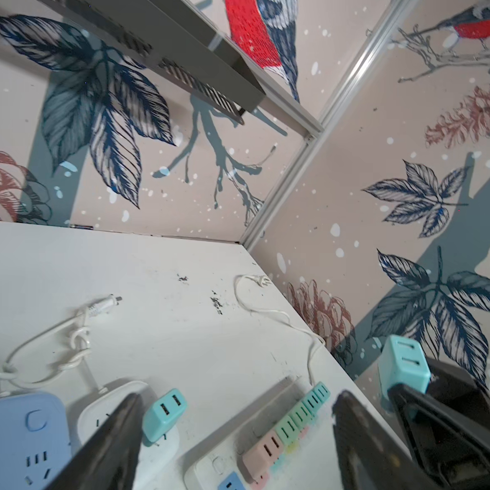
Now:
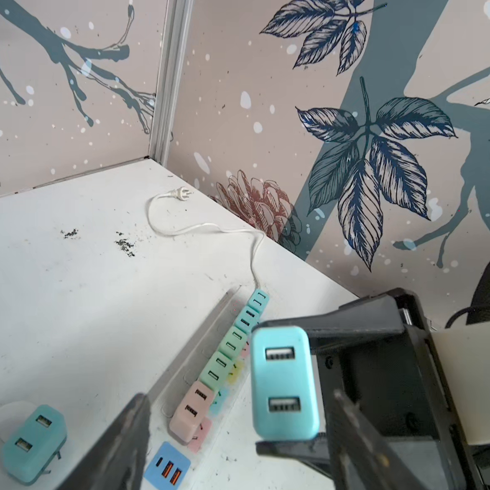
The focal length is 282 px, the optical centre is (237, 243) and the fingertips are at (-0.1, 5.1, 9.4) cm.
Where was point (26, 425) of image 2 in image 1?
[166, 397]
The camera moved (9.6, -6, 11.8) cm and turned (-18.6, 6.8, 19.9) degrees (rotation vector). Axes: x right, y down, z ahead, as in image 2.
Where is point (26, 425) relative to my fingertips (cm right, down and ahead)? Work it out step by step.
Match in image 1: (166, 397)
Lens distortion: small
Without the rotation = (166, 397) rotated by (18.6, -6.8, -19.9) degrees = (178, 315)
Disparity in x = 178 − 26 = 152 px
Pixels from centre = 178 − 237 = -59 px
Depth = (focal length × move right − pixels from centre × move ahead) / disparity = (282 × 9.6 − (-59) × 11.8) / 152 = (2707.2 − (-696.2)) / 152 = 3403.4 / 152 = 22.4 cm
Right of the camera ≈ -16.7 cm
Down from the camera ≈ 13.6 cm
Offset = (right, down, depth) − fingertips = (-16.7, 13.6, 22.4) − (-0.1, 5.1, 9.4) = (-16.6, 8.5, 13.0) cm
Is that point where the fingertips would close? no
